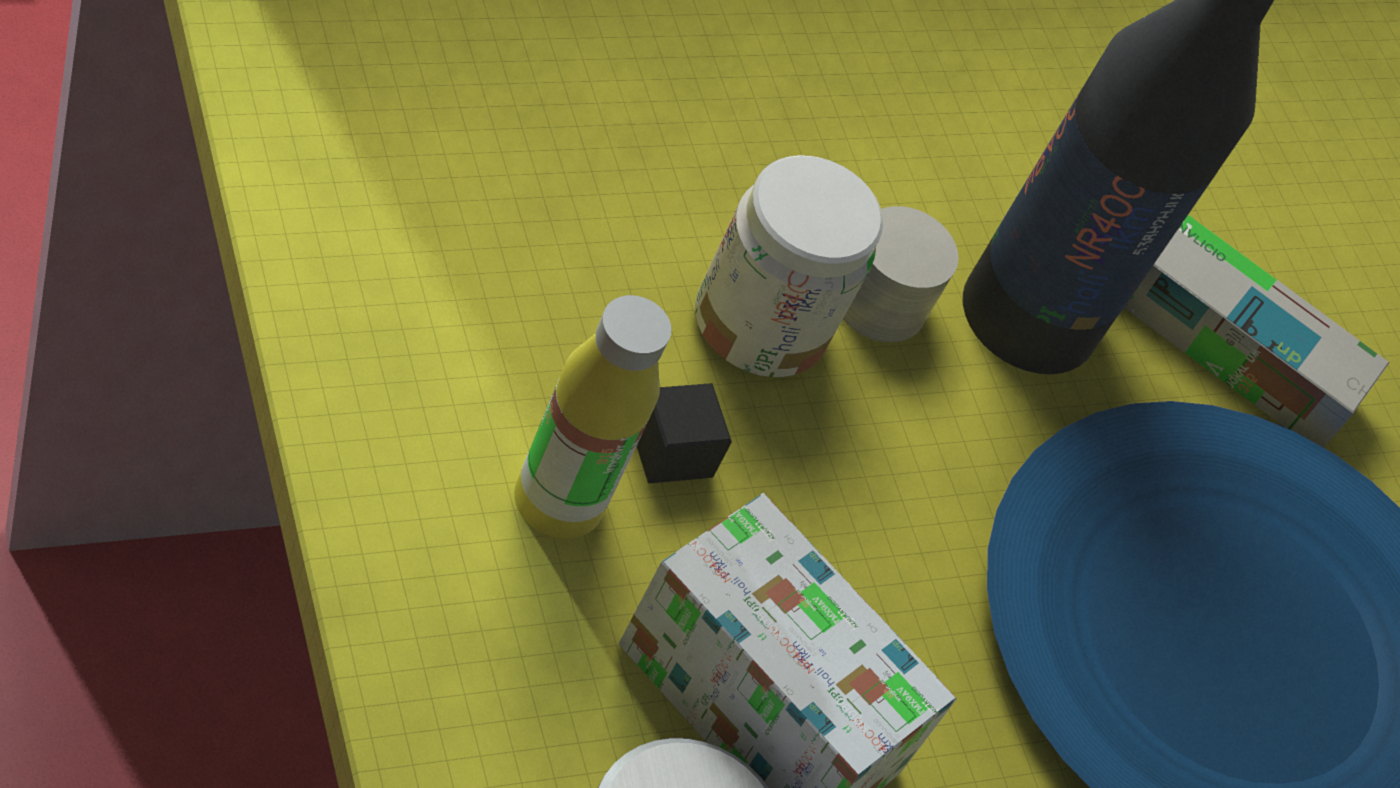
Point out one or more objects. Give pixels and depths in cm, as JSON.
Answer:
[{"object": "jar", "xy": [789, 266], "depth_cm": 119.9}]

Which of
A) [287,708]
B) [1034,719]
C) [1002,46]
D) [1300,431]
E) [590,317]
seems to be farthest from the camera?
[287,708]

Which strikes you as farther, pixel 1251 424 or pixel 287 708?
pixel 287 708

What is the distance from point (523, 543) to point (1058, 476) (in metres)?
0.277

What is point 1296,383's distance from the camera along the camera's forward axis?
132.4 centimetres

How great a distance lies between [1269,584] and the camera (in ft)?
4.194

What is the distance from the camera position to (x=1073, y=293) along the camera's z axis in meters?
1.267

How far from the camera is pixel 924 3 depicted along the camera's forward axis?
4.778 ft

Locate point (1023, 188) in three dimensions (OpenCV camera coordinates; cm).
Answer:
(16.1, -10.2, 127.5)

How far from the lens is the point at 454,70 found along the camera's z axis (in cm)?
132.6

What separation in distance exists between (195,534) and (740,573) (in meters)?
1.041

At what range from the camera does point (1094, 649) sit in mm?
1224

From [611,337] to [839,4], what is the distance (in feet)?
1.397

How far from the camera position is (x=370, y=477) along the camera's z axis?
3.837 ft

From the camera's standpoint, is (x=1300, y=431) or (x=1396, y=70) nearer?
(x=1300, y=431)

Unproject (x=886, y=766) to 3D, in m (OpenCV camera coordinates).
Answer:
(0.080, 0.161, 1.105)

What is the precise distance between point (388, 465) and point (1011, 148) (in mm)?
426

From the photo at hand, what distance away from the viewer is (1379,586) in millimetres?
1291
